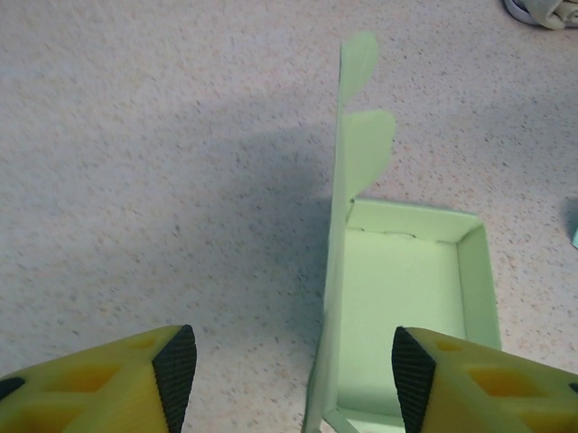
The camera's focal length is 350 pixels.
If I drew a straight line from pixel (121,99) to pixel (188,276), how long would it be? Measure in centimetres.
about 20.8 centimetres
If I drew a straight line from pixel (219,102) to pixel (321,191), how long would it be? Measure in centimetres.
about 14.6 centimetres
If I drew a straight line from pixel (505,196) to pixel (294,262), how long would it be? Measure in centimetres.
about 21.0 centimetres
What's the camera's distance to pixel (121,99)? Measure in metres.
about 0.362 metres
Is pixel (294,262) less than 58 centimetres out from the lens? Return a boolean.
true
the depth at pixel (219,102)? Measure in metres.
about 0.365 metres
